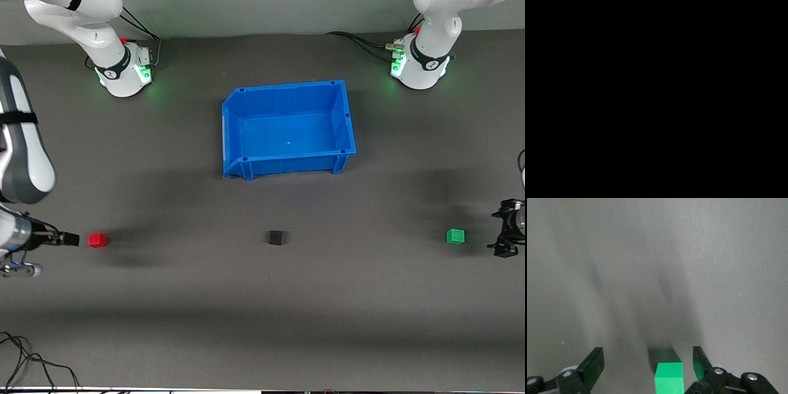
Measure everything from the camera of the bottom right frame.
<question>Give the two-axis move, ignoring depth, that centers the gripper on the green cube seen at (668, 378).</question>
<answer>Right 0.023 m, down 0.039 m.</answer>
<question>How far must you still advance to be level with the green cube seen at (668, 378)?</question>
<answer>About 0.026 m.</answer>
